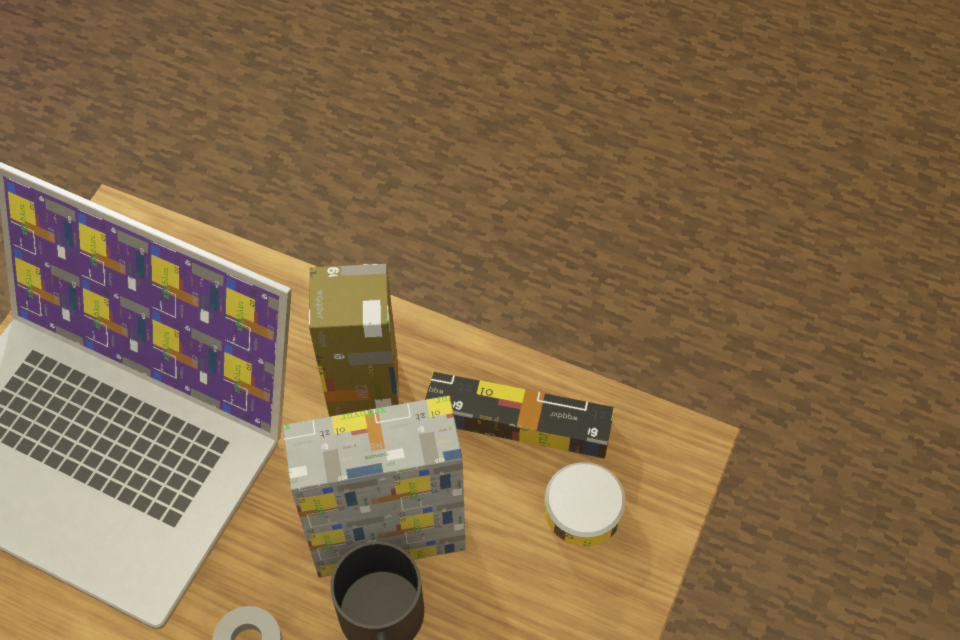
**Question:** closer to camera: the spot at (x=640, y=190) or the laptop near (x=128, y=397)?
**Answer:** I'd say the laptop near (x=128, y=397).

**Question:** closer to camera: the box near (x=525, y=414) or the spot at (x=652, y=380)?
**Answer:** I'd say the box near (x=525, y=414).

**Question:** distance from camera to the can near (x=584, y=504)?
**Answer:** 1.41 m from the camera.

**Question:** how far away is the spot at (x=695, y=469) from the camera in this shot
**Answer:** The camera is 1.47 m from the spot at (x=695, y=469).

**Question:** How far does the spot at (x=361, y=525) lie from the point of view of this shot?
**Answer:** I'd say 1.31 m.

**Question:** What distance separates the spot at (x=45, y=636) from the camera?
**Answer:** I'd estimate 1.38 m.

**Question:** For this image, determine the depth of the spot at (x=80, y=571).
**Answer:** Roughly 1.40 m from the viewpoint.

